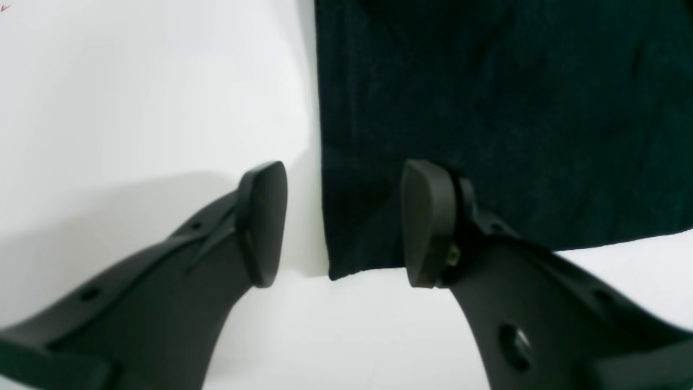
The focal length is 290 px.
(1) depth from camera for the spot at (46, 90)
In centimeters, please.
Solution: 13 cm
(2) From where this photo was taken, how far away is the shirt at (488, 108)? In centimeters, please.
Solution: 15 cm
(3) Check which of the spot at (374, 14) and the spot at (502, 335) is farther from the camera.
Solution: The spot at (374, 14)
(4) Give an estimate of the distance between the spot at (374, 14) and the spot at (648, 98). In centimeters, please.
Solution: 16 cm
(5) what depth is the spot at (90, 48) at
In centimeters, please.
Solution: 13 cm
